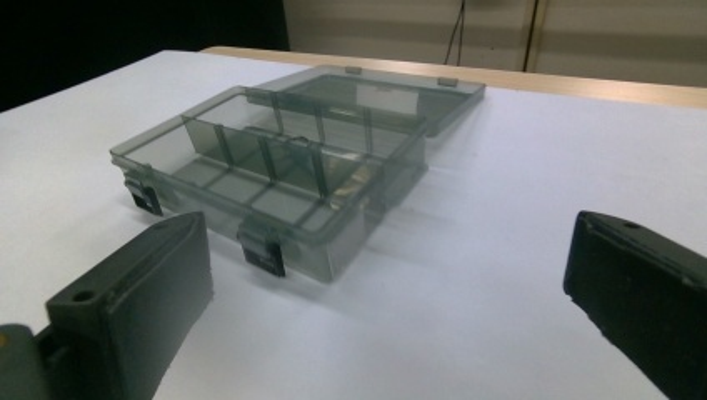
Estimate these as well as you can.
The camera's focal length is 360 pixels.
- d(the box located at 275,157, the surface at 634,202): 23.5 cm
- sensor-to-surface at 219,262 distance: 22.0 cm
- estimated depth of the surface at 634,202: 22.1 cm
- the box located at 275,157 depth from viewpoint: 26.2 cm
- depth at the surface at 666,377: 6.5 cm
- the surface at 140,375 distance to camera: 6.2 cm
